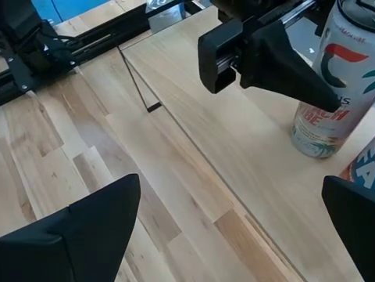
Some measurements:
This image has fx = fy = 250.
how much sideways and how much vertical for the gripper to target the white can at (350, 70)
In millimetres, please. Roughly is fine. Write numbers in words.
seventy-eight millimetres to the right and forty-one millimetres up
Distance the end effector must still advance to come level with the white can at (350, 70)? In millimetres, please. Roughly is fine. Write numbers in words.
seventy-five millimetres
